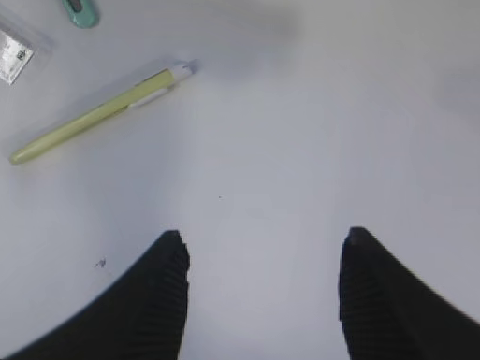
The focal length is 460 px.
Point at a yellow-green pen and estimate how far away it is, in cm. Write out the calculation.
Location: (156, 84)
Opposite edges: (12, 163), (191, 67)
Span in the image = √((191 − 12)² + (163 − 67)²) = 203 px
True span ≈ 12.8 cm
Depth = focal length × true span ÷ span in the image = 460 × 12.8 ÷ 203 = 29.0 cm
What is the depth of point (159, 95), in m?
0.308
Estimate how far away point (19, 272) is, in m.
0.309
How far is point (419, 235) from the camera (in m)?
0.336
